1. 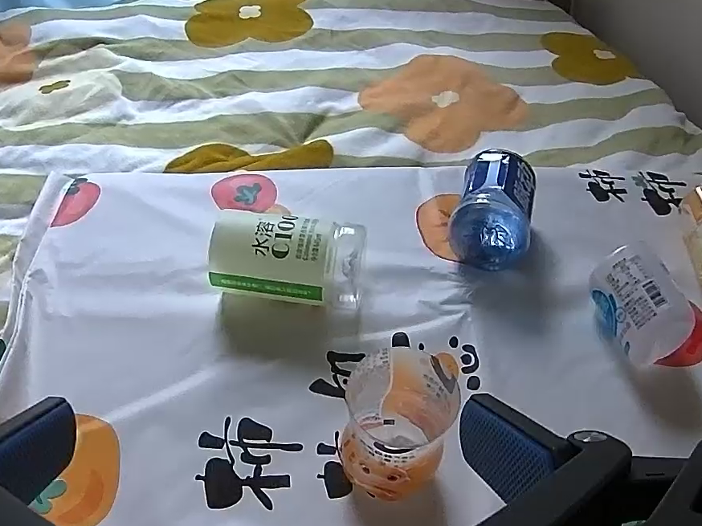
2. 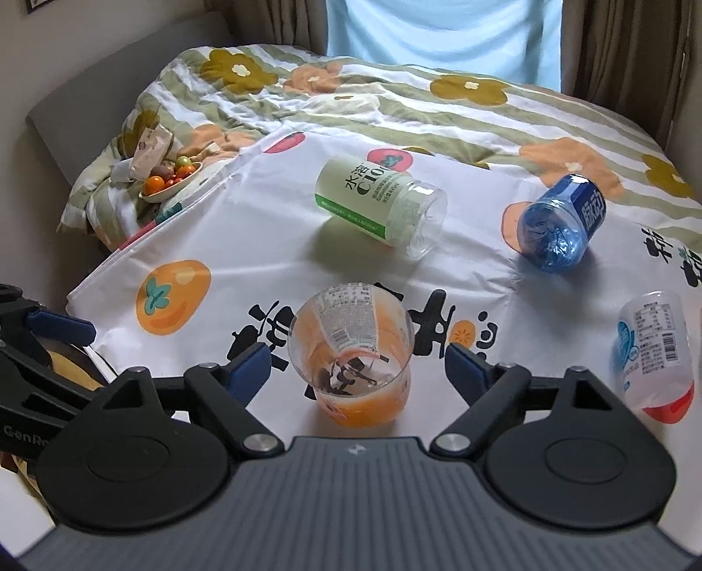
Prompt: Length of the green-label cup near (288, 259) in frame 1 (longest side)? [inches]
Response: The actual length of the green-label cup near (288, 259) in frame 1 is close to 4.3in.

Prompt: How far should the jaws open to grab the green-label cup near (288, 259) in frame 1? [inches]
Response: Measured across, the green-label cup near (288, 259) in frame 1 comes to 2.4in.

